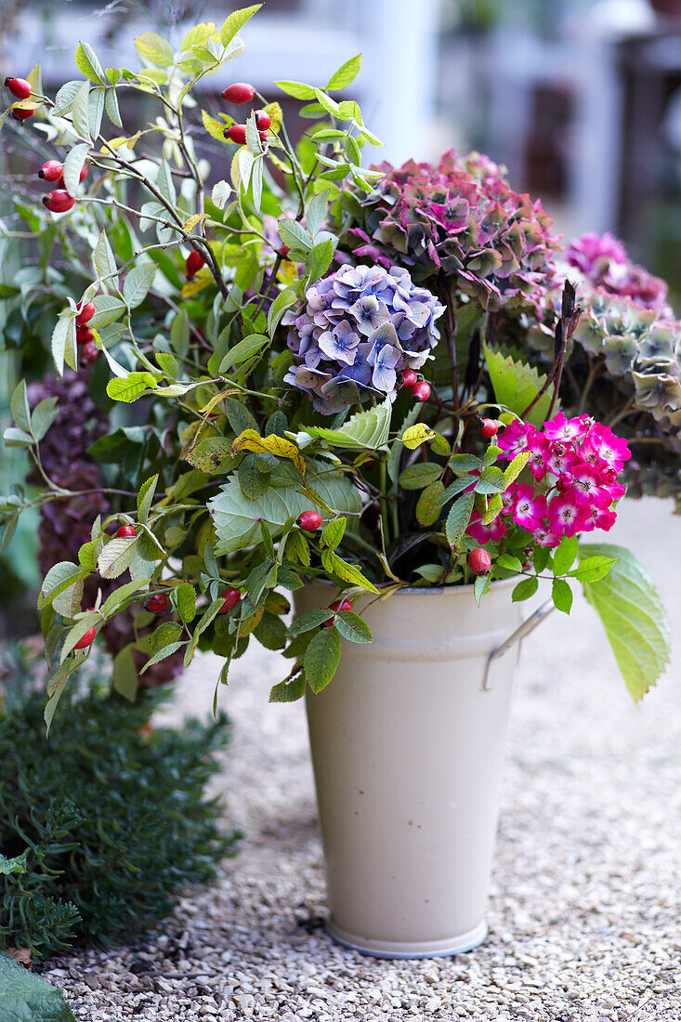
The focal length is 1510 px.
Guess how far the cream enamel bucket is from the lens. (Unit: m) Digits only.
1.22
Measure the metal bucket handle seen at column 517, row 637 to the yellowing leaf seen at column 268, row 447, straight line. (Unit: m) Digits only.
0.28
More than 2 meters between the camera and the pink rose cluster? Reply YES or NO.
NO.
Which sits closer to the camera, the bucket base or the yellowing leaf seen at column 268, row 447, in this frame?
yellowing leaf
